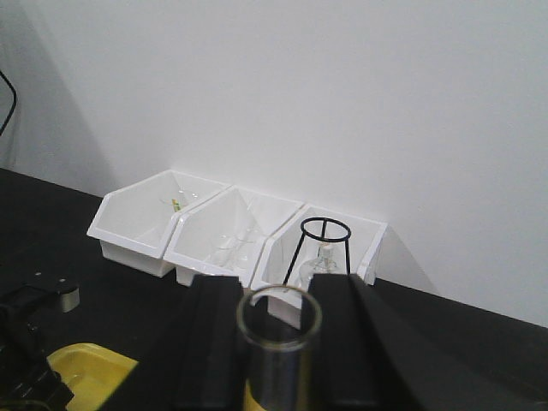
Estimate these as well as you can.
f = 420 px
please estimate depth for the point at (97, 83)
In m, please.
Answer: 0.938 m
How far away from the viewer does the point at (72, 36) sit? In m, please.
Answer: 0.927 m
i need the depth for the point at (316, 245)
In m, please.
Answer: 0.684 m
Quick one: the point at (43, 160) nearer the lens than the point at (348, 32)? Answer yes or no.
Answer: No
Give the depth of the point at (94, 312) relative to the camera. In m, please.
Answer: 0.637 m
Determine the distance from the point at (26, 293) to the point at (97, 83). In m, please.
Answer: 0.664 m
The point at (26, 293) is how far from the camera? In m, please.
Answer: 0.387 m
